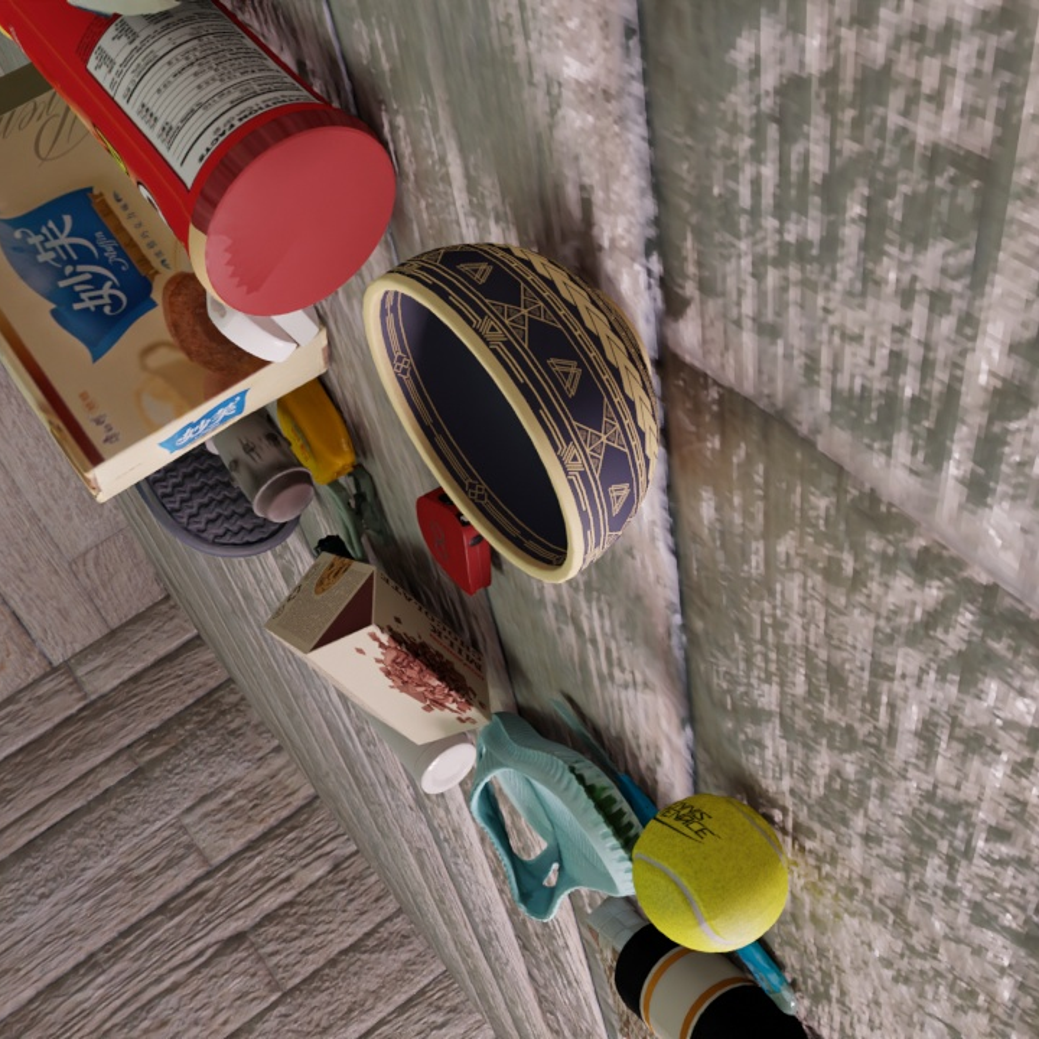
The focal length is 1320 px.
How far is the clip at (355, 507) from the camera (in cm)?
85.7
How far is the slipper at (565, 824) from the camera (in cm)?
79.5
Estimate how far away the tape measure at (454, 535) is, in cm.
69.6
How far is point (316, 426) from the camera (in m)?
0.798
